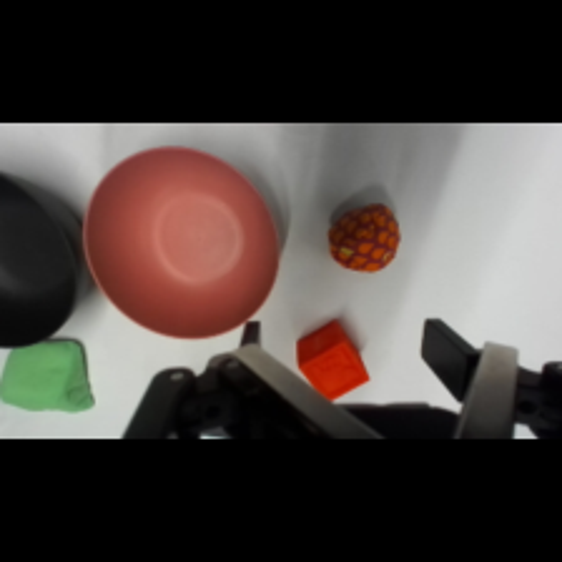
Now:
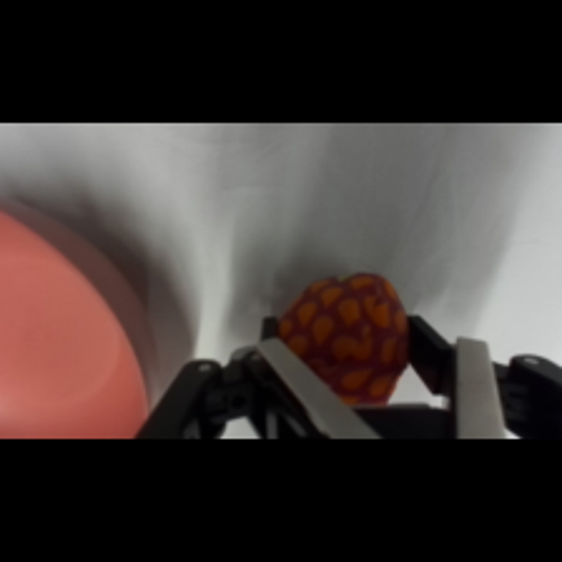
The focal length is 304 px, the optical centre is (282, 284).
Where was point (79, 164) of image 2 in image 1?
[233, 145]
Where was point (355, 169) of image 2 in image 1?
[374, 149]
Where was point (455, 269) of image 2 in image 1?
[426, 205]
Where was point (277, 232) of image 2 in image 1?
[331, 183]
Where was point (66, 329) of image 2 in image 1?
[217, 234]
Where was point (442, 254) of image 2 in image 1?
[419, 197]
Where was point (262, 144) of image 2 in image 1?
[326, 136]
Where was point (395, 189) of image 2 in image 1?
[395, 160]
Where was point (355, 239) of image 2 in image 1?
[372, 187]
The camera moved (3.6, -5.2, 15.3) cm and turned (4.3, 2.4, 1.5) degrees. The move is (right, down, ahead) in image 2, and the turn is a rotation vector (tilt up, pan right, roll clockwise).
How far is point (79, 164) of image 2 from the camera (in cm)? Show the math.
Same point in image 1: (233, 145)
Lens distortion: small
With the camera's turn undone = (233, 145) rotated by (-4.3, -2.4, -1.5) degrees = (218, 172)
Parallax in x = 218 - 79 = 139 px
Pixels from centre = 218 - 282 = -64 px
Depth = (focal length * move right - pixels from centre * move ahead) / parallax = (304 * 3.6 - (-64) * 15.3) / 139 = (1094.4 - (-979.2)) / 139 = 2073.6 / 139 = 14.9 cm
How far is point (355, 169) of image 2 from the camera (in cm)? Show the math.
Same point in image 1: (374, 149)
Lens distortion: small
With the camera's turn undone = (374, 149) rotated by (-4.3, -2.4, -1.5) degrees = (355, 175)
Parallax in y = 175 - 169 = 6 px, too small to triangulate
Depth by eye ~ 15.3 cm
